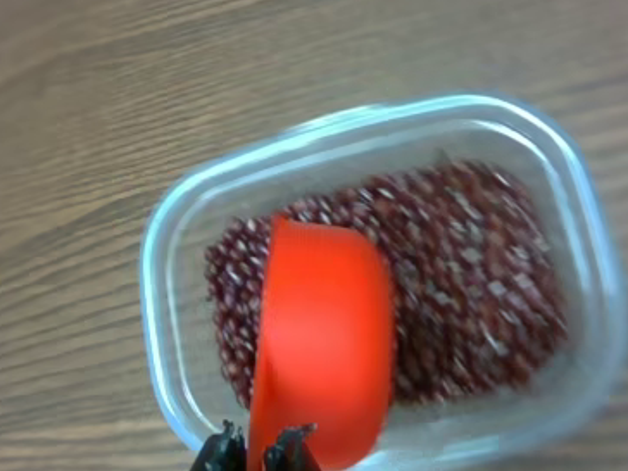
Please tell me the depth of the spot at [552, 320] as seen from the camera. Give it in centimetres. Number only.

20.2

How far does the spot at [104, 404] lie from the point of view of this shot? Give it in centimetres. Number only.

28.4

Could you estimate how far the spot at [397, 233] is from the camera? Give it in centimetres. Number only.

22.6

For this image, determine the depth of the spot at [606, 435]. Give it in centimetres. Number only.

22.7

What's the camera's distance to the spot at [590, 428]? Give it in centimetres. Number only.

22.8

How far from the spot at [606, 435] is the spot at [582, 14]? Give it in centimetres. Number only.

18.0

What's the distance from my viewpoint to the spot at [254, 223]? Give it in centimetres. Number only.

23.7

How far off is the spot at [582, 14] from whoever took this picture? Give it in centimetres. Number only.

25.9

